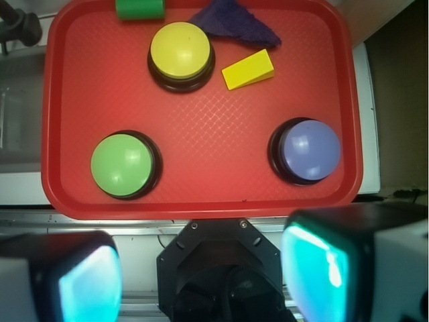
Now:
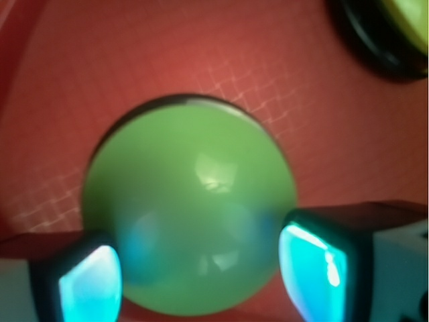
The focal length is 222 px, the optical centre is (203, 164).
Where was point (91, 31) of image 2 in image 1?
[79, 127]
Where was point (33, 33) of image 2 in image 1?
[60, 135]
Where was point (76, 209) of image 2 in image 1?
[95, 185]
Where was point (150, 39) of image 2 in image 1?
[98, 121]
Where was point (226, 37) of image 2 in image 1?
[122, 109]
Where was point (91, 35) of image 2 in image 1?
[79, 128]
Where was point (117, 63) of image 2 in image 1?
[91, 133]
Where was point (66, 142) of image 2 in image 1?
[84, 164]
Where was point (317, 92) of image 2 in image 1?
[161, 112]
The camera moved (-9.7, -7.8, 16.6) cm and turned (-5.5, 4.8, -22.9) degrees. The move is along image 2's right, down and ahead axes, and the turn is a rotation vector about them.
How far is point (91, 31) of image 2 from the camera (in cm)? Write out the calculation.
Match in image 1: (79, 127)
Lens distortion: too large to triangulate
Estimated depth: about 9.2 cm
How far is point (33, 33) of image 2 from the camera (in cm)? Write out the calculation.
Match in image 1: (60, 135)
Lens distortion: too large to triangulate
Estimated depth: about 9.0 cm
